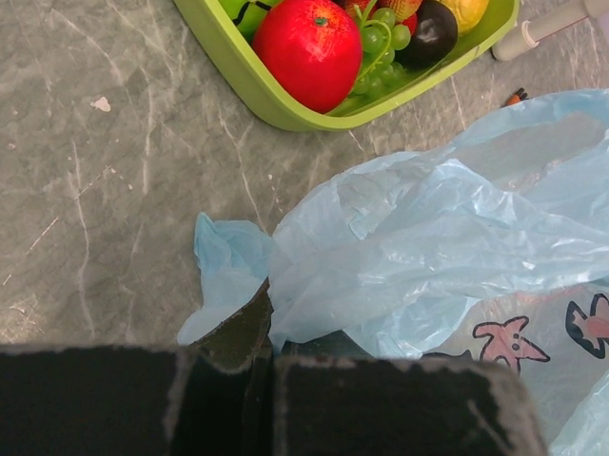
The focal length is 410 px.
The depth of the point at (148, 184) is thirty centimetres.
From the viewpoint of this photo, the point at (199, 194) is thirty-two centimetres away.
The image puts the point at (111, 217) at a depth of twenty-nine centimetres.
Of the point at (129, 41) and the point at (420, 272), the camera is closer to the point at (420, 272).
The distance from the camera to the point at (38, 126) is twenty-seven centimetres.
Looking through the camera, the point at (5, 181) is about twenty-six centimetres away.
